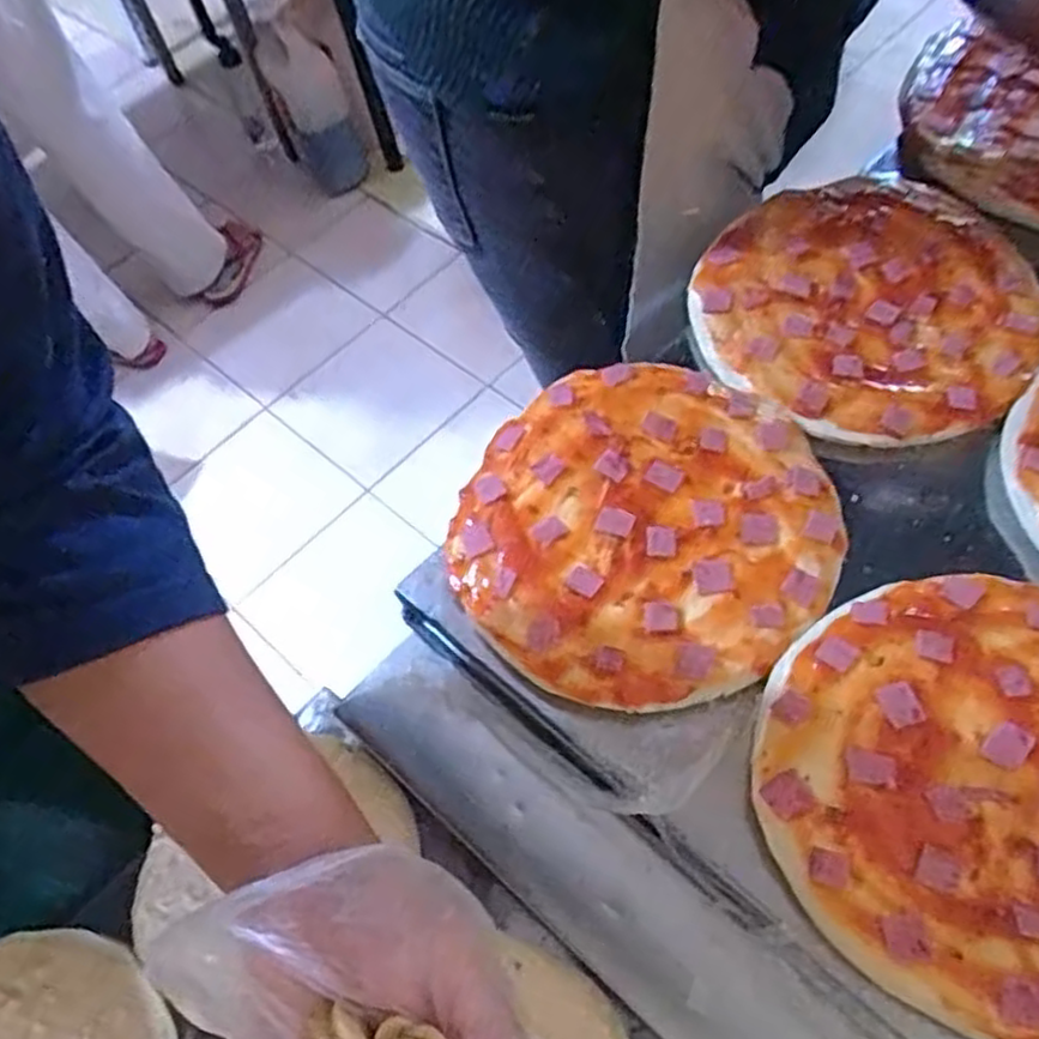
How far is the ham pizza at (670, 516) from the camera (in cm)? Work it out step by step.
Edge pixels: (443, 544), (847, 541)
Physical size ≈ 21.3 cm
Size in pixels = √((847 − 443)² + (544 − 541)²) = 404 px
Focal length ≈ 830 px
Distance from the camera = focal length × physical size ÷ size in pixels = 830 × 21.3 ÷ 404 = 43.8 cm
